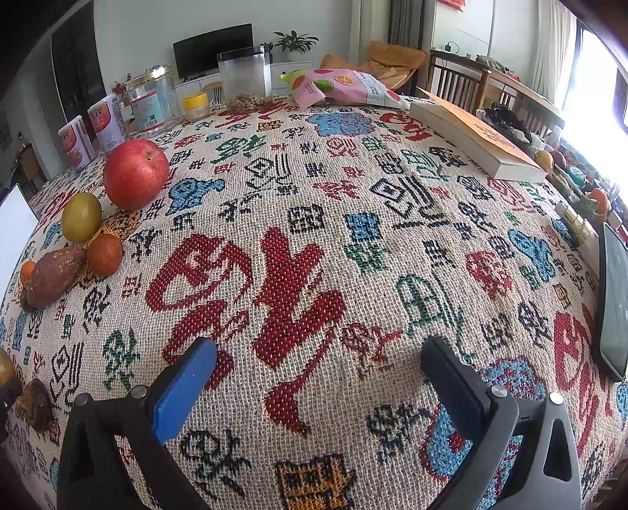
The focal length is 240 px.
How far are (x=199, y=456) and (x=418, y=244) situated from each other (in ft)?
0.57

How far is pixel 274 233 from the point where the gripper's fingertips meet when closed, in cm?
7.2

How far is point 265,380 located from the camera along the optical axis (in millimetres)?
101

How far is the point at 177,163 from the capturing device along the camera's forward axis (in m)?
0.23

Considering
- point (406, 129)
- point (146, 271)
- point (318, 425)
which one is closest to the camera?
point (318, 425)

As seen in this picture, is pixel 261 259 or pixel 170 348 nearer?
pixel 170 348

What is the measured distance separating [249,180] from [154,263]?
10.5cm

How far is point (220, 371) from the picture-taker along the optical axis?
0.338 ft

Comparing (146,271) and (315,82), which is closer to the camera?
(146,271)

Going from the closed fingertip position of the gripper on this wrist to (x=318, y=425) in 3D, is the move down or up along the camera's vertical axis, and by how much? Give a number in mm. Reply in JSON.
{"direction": "down", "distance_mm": 31}

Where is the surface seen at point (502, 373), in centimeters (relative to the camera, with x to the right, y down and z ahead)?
(10.2, 5.7, 9.5)

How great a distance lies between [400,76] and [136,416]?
1923 millimetres

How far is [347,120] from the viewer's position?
28.3cm

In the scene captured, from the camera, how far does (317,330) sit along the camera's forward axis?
11.6 centimetres

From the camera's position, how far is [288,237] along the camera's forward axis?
0.15 m

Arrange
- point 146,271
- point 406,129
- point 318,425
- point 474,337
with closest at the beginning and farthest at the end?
point 318,425 → point 474,337 → point 146,271 → point 406,129

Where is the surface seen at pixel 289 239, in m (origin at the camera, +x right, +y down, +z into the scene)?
(-0.018, -0.019, 0.152)

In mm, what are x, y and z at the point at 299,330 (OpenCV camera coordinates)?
(-9, 30, 116)

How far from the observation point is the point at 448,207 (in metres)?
0.17

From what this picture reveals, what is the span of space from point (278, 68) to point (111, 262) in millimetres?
2681

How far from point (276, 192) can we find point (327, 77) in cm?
27.7

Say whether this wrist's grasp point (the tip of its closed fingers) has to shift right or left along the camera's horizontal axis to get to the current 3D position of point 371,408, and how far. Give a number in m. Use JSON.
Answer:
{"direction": "right", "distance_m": 0.023}

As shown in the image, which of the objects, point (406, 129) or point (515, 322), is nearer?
point (515, 322)

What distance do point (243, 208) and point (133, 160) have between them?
0.11 metres

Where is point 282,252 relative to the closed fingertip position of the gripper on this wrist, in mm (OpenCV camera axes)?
(-22, -47, 16)

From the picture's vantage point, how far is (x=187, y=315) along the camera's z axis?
120 mm

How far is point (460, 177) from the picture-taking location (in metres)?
0.20
